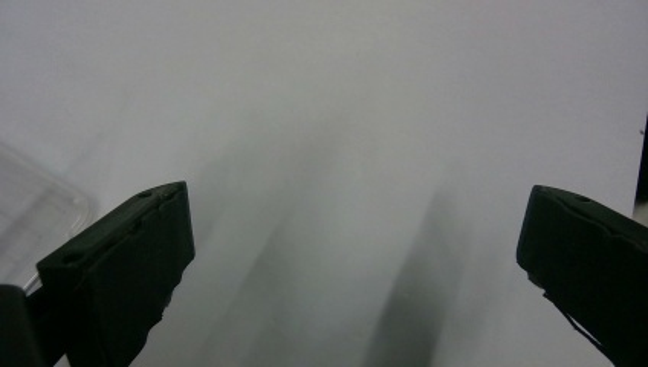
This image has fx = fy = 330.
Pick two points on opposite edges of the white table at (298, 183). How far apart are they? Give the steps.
True size ≈ 24.0 cm
Edges: (77, 183), (635, 183)
Apparent size = 635 − 77 = 558 px
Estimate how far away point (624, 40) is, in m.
0.186
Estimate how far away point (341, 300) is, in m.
0.121
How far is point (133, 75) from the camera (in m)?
0.154
